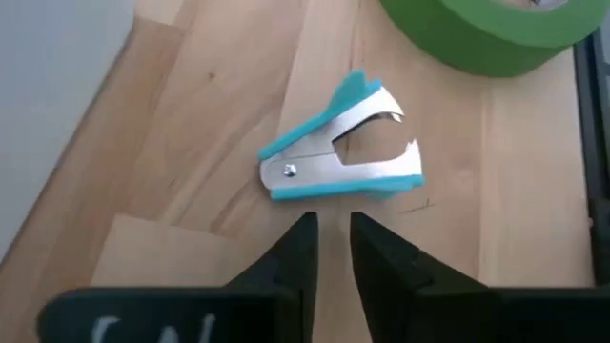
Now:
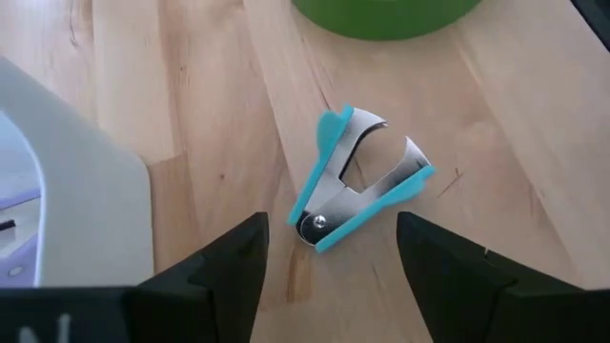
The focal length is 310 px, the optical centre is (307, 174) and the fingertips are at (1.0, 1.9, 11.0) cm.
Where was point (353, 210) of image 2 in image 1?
[328, 177]
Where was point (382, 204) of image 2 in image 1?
[360, 185]
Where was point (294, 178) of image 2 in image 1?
[282, 119]
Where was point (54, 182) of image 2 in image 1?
out of view
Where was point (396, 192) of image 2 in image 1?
[380, 182]
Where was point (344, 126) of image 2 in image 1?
[366, 96]
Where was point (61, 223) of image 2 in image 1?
out of view
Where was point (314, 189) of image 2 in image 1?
[302, 136]
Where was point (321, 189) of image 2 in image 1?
[309, 141]
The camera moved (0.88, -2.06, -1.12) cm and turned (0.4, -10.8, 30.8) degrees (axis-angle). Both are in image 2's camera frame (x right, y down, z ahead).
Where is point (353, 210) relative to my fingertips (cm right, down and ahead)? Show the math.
In image 1: (328, 177)
Lens distortion: small
Corrected for the turn = (328, 177) rotated by (-0.4, 10.8, -30.8) degrees = (384, 152)
Parallax in y = 152 - 210 = -58 px
Pixels from centre = 152 - 174 = -22 px
Depth = (focal length · move down - pixels from centre · move ahead) / parallax = (310 · (-2.06) - (-22) · (-1.12)) / (-58) = (-638.6 - 24.64) / (-58) = -663.24 / (-58) = 11.4 cm
Right of the camera = (x - centre x) · depth / focal length = (353 - 307) · 11.4 / 310 = 1.7 cm
Down from the camera = (y - centre y) · depth / focal length = (210 - 174) · 11.4 / 310 = 1.3 cm
From the fingertips = (right, down, depth) - fingertips = (1.7, 1.3, 11.4) - (1.0, 1.9, 11.0) = (0.7, -0.6, 0.4) cm
Between the fingers? maybe
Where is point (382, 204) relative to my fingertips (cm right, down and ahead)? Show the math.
In image 1: (360, 185)
Lens distortion: small
Corrected for the turn = (360, 185) rotated by (-0.4, 10.8, -30.8) degrees = (419, 142)
Parallax in y = 142 - 204 = -62 px
Pixels from centre = 142 - 174 = -32 px
Depth = (focal length · move down - pixels from centre · move ahead) / parallax = (310 · (-2.06) - (-32) · (-1.12)) / (-62) = (-638.6 - 35.84) / (-62) = -674.44 / (-62) = 10.9 cm
Right of the camera = (x - centre x) · depth / focal length = (382 - 307) · 10.9 / 310 = 2.6 cm
Down from the camera = (y - centre y) · depth / focal length = (204 - 174) · 10.9 / 310 = 1.1 cm
From the fingertips = (right, down, depth) - fingertips = (2.6, 1.1, 10.9) - (1.0, 1.9, 11.0) = (1.6, -0.8, -0.1) cm
Between the fingers? yes
